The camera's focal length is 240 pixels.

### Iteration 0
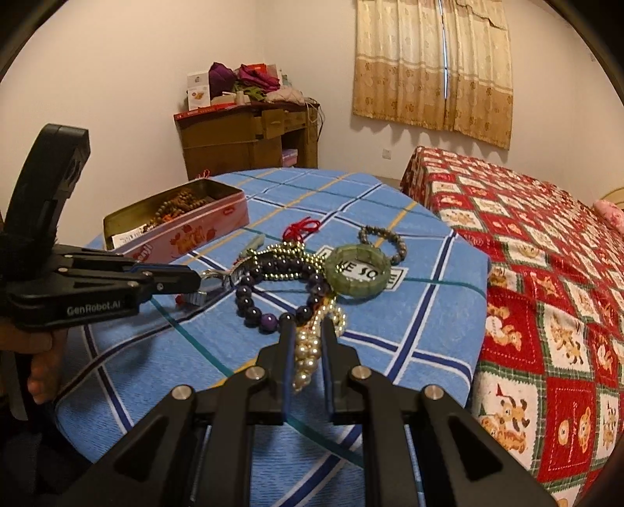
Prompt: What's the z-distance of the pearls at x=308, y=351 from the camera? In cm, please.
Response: 11.8

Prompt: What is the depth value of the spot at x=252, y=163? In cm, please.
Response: 123.1

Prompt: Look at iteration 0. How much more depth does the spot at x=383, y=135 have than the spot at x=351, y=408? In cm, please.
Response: 180.4


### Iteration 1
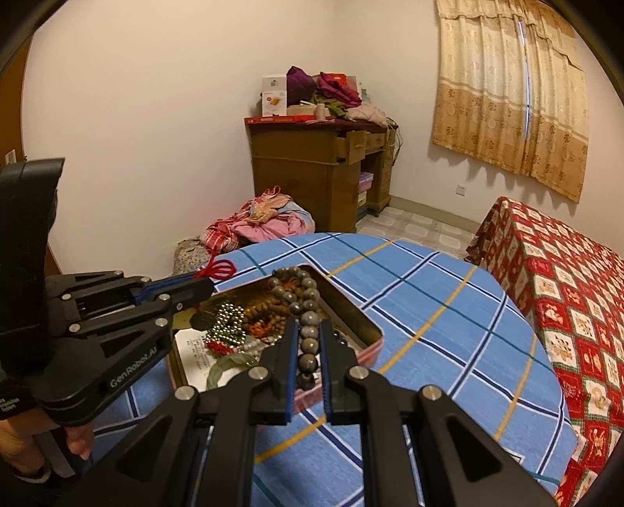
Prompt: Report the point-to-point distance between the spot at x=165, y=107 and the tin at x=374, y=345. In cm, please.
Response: 119.8

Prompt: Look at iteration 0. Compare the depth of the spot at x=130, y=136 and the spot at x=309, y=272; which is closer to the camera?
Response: spot at x=309, y=272

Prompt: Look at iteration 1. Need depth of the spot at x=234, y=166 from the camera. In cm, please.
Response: 127.2

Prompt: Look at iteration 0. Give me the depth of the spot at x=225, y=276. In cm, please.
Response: 20.3

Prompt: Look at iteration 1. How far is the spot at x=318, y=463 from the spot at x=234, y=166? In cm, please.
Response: 141.0

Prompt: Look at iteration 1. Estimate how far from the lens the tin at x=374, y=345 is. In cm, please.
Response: 20.4

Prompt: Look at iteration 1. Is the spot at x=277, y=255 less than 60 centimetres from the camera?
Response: Yes

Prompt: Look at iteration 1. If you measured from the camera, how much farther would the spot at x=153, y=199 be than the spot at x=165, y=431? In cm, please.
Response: 88.5

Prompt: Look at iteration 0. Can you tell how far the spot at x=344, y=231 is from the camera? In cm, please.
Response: 28.7

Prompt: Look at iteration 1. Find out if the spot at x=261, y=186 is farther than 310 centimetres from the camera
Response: No

